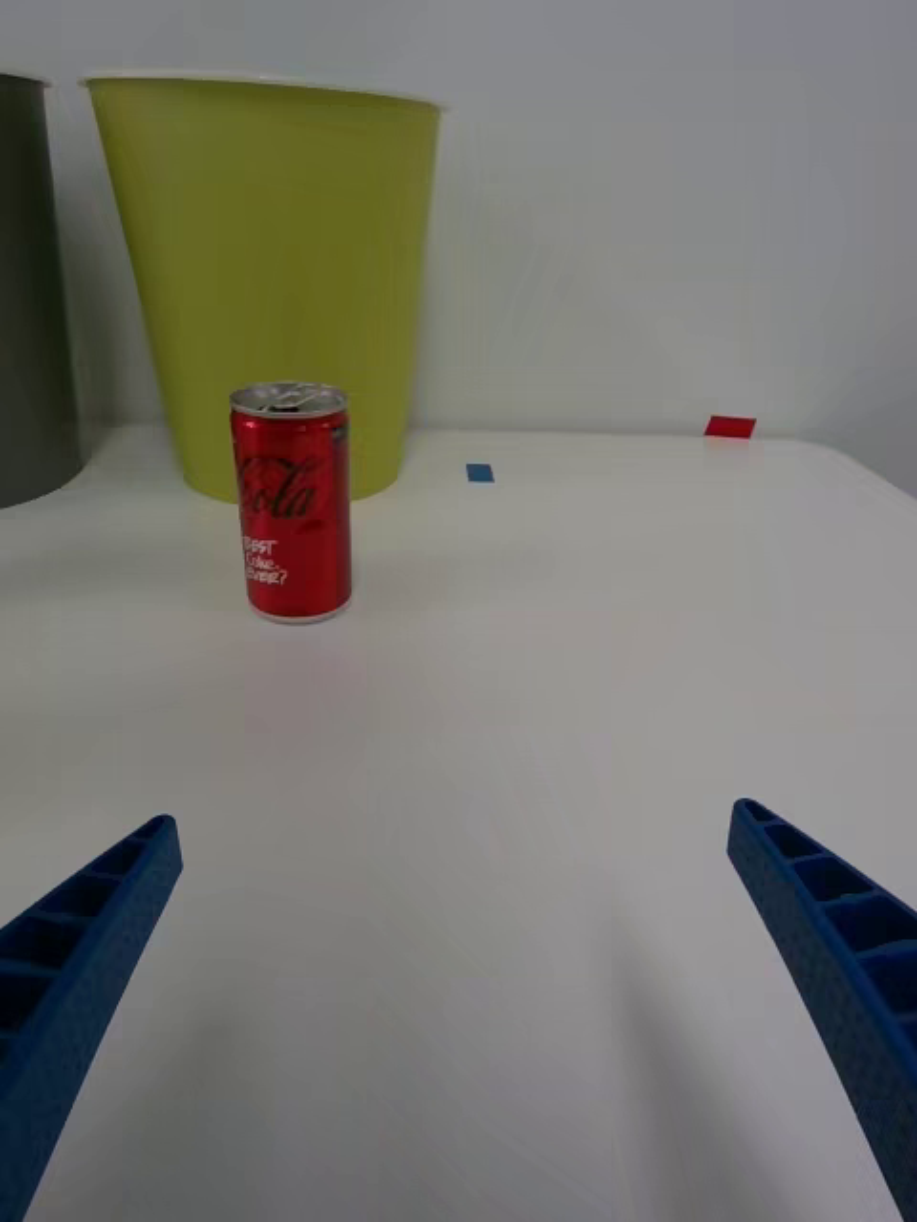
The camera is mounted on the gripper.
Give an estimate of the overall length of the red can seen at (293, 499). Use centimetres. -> 10.9 cm
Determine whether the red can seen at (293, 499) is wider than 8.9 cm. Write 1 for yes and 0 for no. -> 0
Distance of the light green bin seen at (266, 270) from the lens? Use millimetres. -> 402 mm
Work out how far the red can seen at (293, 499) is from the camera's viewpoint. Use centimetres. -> 32.7 cm
